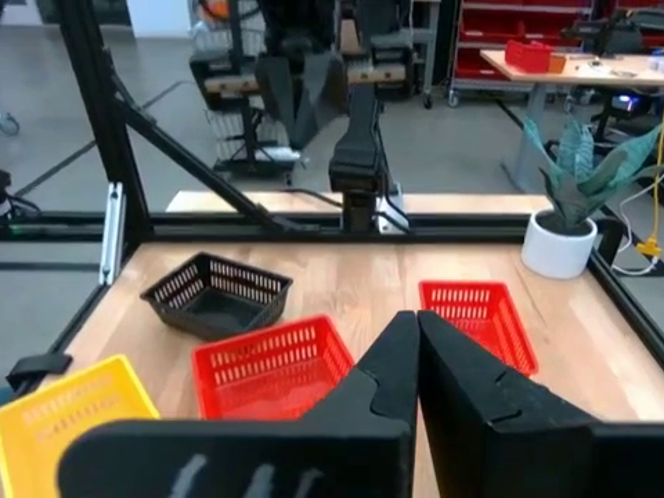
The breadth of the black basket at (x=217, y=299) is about 16.0cm.
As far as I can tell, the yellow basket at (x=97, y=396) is 44.4cm from the camera.
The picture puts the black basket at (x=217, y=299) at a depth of 61.3cm.
